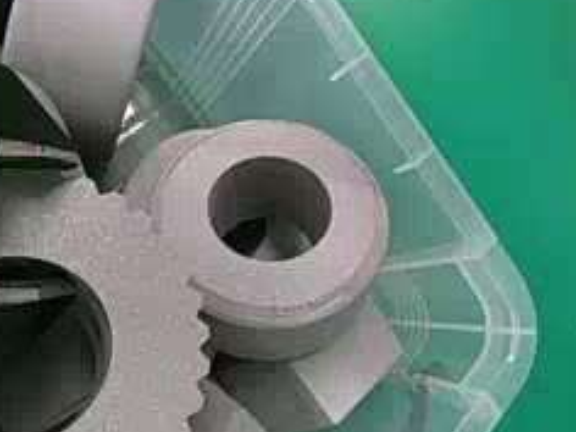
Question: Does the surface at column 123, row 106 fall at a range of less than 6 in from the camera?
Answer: No

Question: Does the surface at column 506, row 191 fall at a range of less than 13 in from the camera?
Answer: No

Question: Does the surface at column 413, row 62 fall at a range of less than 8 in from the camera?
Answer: No

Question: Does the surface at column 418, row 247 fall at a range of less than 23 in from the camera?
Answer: Yes

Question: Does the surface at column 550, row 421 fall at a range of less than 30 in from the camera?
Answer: Yes

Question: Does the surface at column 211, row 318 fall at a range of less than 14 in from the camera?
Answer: Yes

